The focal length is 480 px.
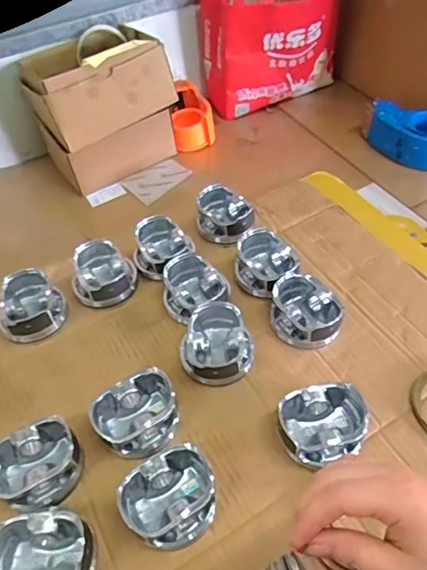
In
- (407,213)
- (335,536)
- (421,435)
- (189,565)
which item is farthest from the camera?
(407,213)

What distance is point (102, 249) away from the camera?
65.9 cm

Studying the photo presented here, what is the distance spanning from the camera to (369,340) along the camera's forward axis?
0.567 m

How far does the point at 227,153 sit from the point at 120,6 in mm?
292

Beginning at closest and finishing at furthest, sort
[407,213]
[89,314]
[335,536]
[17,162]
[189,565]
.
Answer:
[335,536]
[189,565]
[89,314]
[407,213]
[17,162]

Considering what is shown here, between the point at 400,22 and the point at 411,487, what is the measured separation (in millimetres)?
781

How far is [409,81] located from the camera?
0.818 metres

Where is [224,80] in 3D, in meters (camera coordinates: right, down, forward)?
(0.019, -0.365, 0.843)

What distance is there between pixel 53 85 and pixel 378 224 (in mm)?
501

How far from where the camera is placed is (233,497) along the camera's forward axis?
18.47 inches

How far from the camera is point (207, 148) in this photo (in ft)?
2.766

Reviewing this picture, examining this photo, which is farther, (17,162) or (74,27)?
(17,162)

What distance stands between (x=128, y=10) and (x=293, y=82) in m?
0.308

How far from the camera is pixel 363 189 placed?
75.3cm

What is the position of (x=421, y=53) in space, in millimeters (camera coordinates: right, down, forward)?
(341, -379, 767)

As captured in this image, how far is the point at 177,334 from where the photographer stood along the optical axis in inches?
23.28

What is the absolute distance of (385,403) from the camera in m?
0.520

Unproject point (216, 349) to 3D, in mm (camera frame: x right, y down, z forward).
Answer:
(3, 76, 569)

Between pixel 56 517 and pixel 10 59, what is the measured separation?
0.653 m

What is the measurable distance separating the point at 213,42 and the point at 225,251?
387 mm

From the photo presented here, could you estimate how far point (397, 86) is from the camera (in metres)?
0.849

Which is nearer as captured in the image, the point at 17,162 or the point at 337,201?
the point at 337,201

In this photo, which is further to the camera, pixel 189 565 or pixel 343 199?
pixel 343 199
